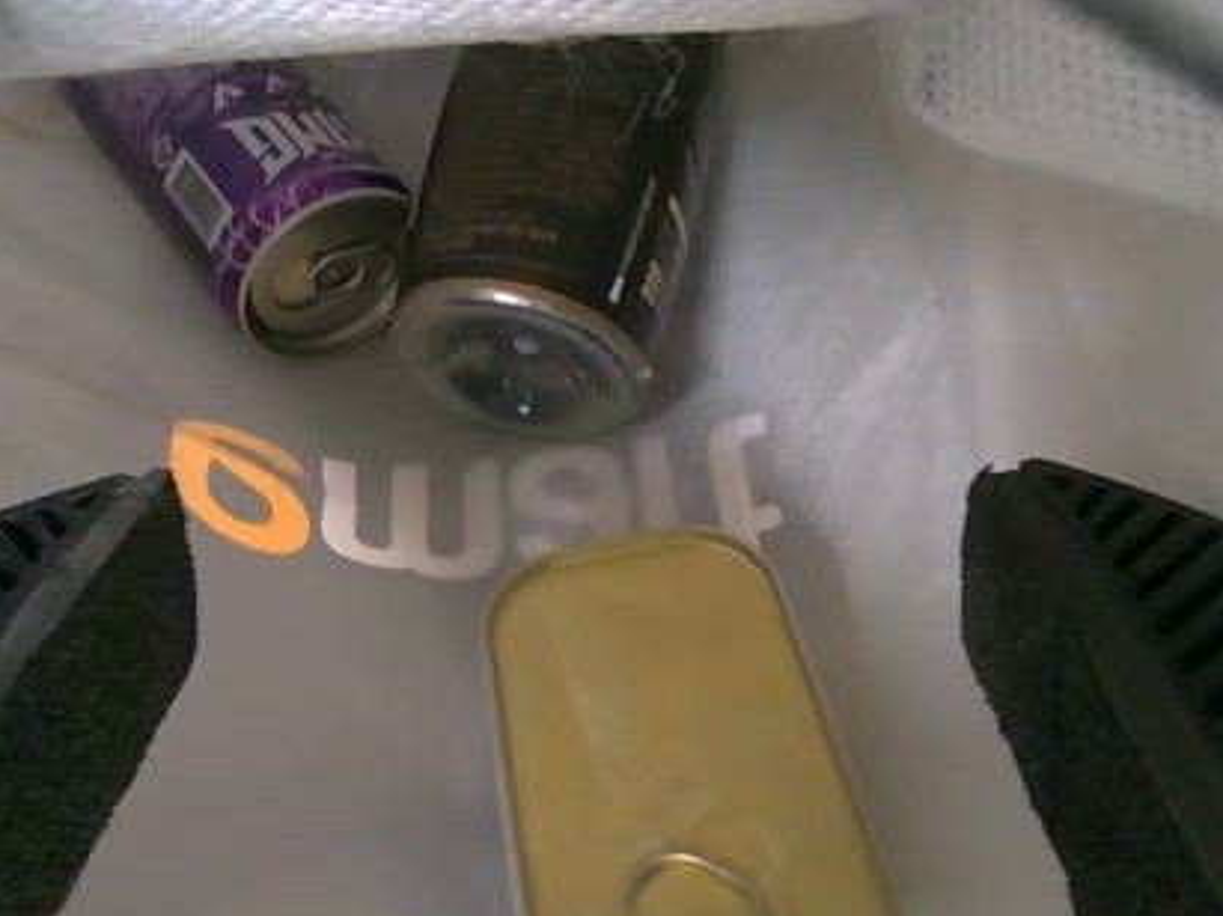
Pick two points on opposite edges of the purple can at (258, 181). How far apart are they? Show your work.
Physical size ≈ 4.3 cm
Edges: (195, 230), (340, 120)
Apparent size = sqrt((340 - 195)^2 + (230 - 120)^2) = 182 px
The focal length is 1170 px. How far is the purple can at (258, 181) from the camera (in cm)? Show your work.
Depth = focal length * physical size / apparent size = 1170 * 4.3 / 182 = 27.6 cm
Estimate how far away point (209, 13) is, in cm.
7.9
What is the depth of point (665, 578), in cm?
22.2
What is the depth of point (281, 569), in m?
0.28
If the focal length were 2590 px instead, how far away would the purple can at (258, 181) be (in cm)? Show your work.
Depth = focal length * physical size / apparent size = 2590 * 4.3 / 182 = 61.2 cm
